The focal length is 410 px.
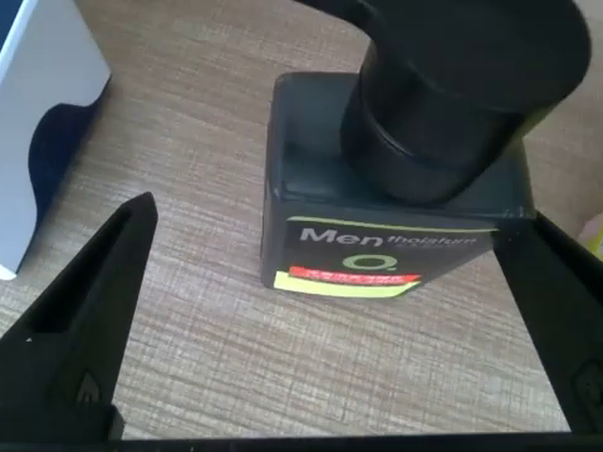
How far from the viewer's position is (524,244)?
0.101 m

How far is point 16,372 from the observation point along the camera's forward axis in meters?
0.063

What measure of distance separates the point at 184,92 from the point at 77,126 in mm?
55

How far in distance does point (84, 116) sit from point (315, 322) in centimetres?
14.0

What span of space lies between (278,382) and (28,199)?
124 millimetres

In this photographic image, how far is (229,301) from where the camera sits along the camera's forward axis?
17.6 cm

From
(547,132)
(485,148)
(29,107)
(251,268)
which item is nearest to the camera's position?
(485,148)

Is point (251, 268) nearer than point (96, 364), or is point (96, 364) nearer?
point (96, 364)

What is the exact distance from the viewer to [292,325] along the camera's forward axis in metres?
0.176

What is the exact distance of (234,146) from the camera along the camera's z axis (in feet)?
0.656

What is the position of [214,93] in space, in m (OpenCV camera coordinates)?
(-0.045, -0.068, 0.208)

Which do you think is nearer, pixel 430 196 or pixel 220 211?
pixel 430 196

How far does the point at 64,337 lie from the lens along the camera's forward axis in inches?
2.76

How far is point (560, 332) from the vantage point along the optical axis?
0.289 ft

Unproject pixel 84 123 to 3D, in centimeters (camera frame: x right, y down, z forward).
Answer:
(-10.0, -4.7, 18.3)

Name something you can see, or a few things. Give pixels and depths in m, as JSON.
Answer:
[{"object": "dark grey bottle", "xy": [397, 239], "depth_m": 0.095}]

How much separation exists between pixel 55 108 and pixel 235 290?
0.342 feet

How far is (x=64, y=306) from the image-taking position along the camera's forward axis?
78mm
